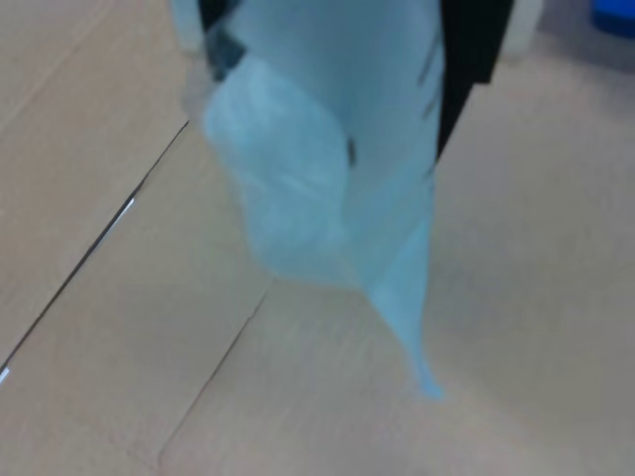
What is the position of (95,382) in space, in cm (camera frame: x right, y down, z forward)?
(-8.5, 5.5, 23.3)

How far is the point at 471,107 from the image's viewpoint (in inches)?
10.56

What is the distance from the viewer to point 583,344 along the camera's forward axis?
0.728 ft

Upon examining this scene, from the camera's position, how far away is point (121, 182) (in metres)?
0.269

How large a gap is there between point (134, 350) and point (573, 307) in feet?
0.545

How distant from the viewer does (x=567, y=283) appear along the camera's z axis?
0.232 metres

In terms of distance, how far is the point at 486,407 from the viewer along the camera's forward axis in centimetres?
21.6

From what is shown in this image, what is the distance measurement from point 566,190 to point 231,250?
0.137m

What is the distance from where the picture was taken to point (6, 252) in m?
0.261

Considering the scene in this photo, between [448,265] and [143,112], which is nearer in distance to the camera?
[448,265]

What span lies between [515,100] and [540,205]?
0.169 ft

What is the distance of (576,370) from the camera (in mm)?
218

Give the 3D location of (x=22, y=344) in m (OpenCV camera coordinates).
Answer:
(-0.117, 0.042, 0.243)

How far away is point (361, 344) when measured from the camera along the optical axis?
0.229m

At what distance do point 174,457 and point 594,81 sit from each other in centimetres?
22.9

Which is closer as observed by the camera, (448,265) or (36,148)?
(448,265)

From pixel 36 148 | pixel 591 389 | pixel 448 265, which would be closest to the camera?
pixel 591 389

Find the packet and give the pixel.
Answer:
[337,168]
